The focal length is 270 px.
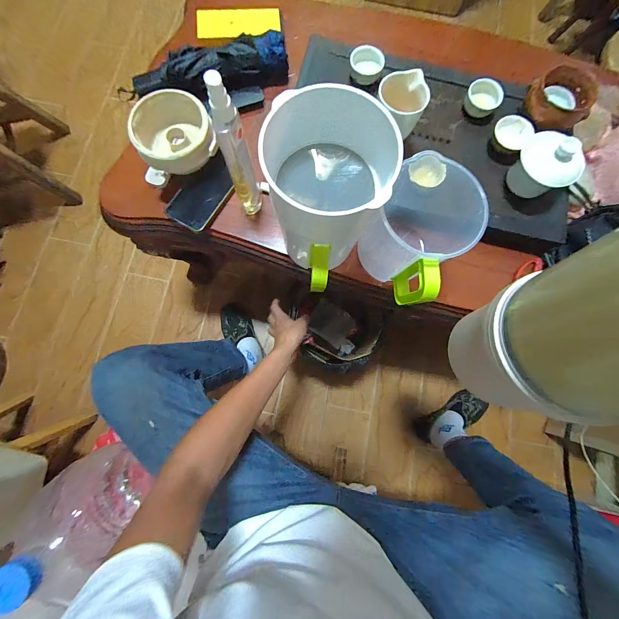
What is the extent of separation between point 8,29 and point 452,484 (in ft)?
7.696

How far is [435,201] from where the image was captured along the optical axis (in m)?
0.429

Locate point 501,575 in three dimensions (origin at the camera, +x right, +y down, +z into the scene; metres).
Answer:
(0.289, 0.400, 0.401)

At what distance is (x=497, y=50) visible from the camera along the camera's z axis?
1.772 feet

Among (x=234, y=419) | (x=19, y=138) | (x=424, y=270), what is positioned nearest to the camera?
(x=424, y=270)

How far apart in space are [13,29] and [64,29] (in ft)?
0.585

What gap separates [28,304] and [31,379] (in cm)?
24.7

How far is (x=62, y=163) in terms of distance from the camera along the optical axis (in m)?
1.015

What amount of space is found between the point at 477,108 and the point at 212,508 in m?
0.790

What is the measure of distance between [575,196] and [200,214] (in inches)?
24.92

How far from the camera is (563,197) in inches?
17.34

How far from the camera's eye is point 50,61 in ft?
3.603

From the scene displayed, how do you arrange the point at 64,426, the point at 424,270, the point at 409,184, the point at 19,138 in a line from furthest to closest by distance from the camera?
the point at 19,138 > the point at 64,426 > the point at 409,184 > the point at 424,270

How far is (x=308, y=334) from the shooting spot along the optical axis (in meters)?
0.780

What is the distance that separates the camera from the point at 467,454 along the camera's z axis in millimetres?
607

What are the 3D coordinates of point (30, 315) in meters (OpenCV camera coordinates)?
(-0.913, 0.019, 0.873)

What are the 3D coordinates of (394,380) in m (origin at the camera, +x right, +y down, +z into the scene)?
(0.276, 0.233, 0.871)

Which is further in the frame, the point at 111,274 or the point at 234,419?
the point at 111,274

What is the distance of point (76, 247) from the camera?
908mm

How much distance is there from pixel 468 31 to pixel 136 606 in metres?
0.971

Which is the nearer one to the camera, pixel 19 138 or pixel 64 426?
pixel 64 426

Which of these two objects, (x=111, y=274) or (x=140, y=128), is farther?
(x=111, y=274)

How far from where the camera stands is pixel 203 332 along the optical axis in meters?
0.865
